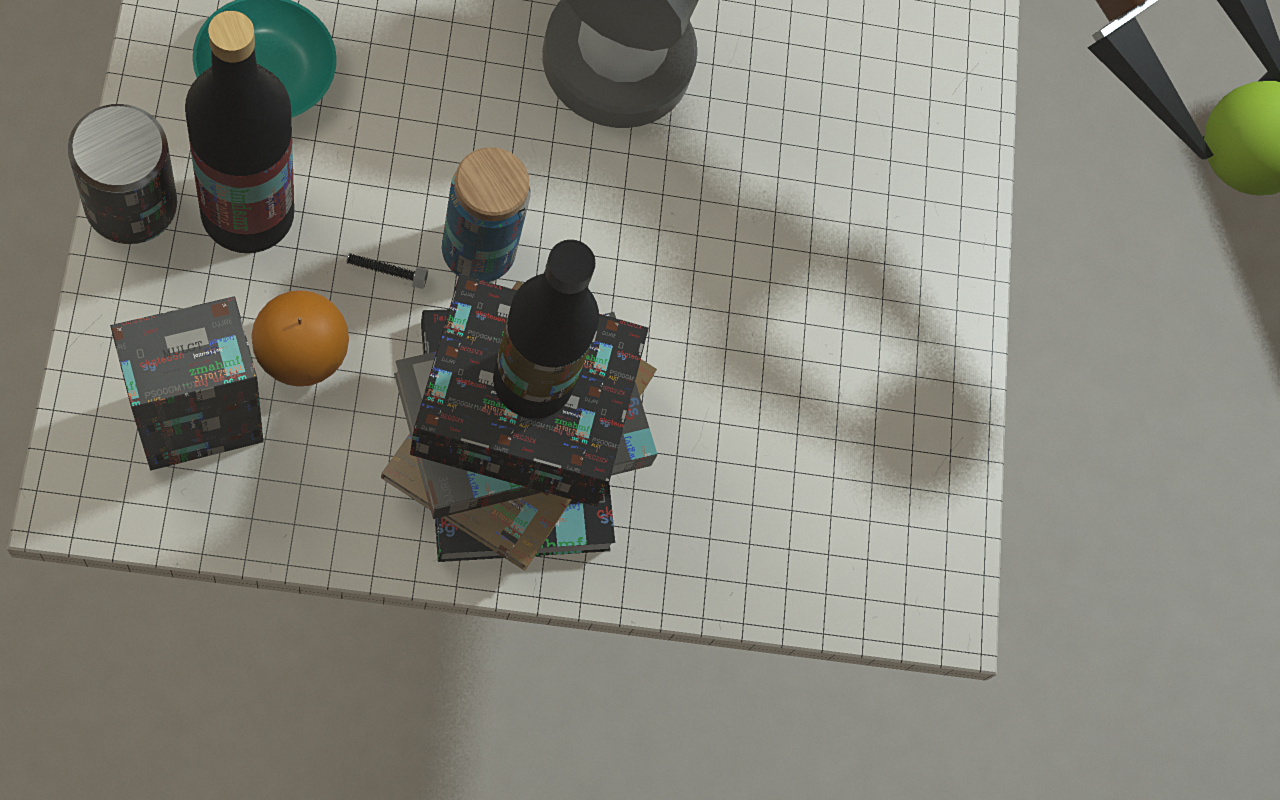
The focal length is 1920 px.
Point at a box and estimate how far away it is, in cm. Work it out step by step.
Pixel: (190, 382)
Opposite edges: (129, 398), (253, 366)
Size in the image = √((253 - 129)² + (398 - 366)²) = 128 px
True size ≈ 8.8 cm
Distance = focal length × true size / size in the image = 1920 × 8.8 / 128 = 132.0 cm
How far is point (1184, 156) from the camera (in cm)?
275.0
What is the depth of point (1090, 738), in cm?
245.7
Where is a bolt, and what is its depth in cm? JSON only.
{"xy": [391, 270], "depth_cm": 156.5}
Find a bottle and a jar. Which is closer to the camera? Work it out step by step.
Bottle: at (548, 334), depth ≈ 125.9 cm
Jar: at (485, 214), depth ≈ 145.5 cm
Depths: 125.9 < 145.5
Closer to the camera: bottle
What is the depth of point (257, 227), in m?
1.517
